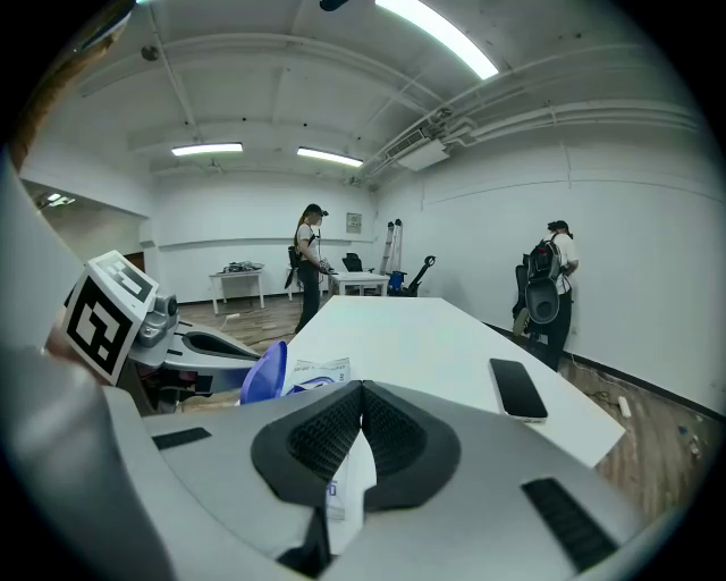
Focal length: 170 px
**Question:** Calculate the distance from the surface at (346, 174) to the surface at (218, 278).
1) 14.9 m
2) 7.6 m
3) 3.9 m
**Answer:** 3

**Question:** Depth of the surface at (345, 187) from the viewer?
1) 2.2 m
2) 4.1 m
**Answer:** 2

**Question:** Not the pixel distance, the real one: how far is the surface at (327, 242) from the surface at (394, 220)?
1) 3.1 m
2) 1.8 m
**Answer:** 2

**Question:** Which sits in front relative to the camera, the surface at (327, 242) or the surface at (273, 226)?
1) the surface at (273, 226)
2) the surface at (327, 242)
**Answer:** 1

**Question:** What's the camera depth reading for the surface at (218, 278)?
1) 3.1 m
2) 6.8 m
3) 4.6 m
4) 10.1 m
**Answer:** 1

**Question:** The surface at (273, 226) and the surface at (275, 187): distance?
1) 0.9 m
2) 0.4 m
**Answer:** 1

